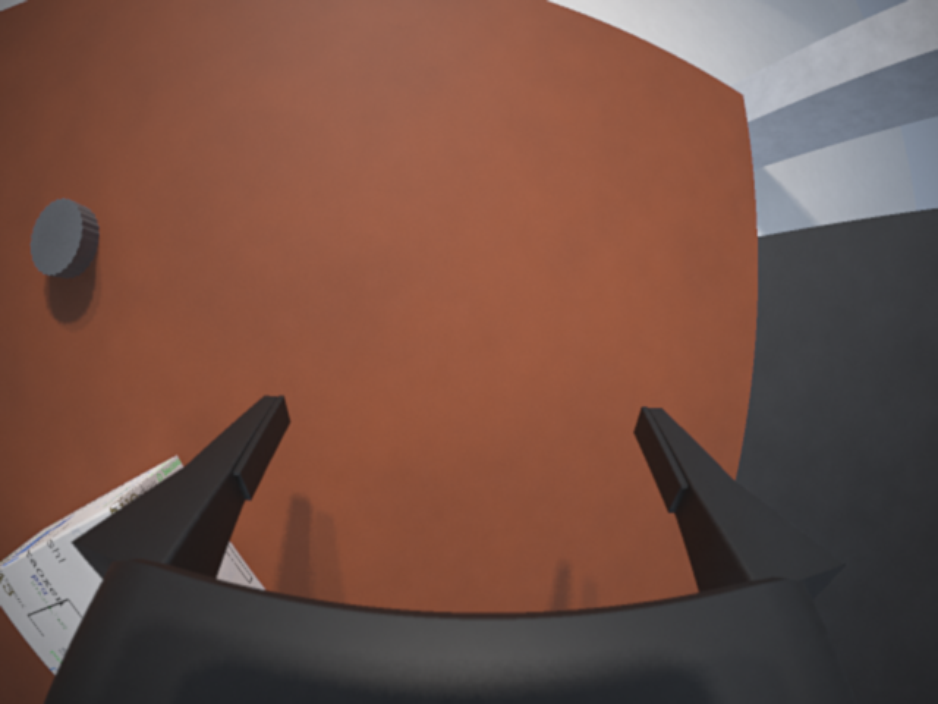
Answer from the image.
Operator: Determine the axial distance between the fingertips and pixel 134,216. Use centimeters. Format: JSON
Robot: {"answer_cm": 3.4}
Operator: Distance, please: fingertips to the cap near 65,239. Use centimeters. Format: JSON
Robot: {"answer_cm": 14.3}
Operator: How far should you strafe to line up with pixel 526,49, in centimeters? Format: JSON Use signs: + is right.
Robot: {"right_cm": 2.5}
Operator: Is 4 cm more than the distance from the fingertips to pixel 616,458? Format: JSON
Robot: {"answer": false}
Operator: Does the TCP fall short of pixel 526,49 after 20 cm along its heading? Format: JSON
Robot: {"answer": false}
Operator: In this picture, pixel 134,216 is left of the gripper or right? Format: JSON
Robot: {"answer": "left"}
